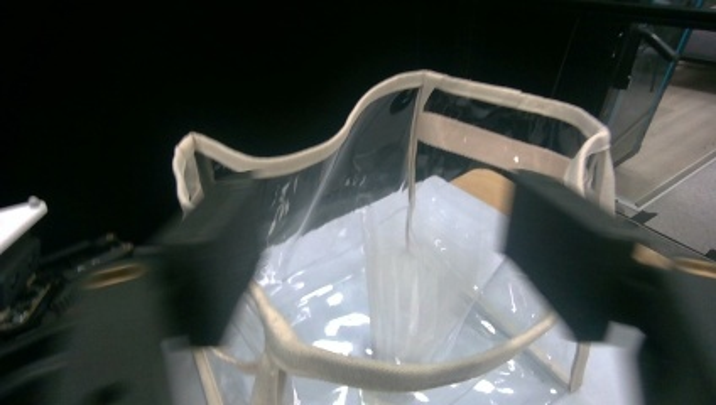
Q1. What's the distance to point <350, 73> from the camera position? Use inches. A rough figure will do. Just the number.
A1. 28

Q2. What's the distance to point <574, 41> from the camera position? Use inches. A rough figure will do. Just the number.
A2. 43

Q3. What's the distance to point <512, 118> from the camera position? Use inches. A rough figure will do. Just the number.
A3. 11

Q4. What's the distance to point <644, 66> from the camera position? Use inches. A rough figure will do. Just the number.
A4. 51

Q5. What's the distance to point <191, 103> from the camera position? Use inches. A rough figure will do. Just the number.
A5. 21

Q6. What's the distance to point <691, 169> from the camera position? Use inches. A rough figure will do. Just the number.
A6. 70

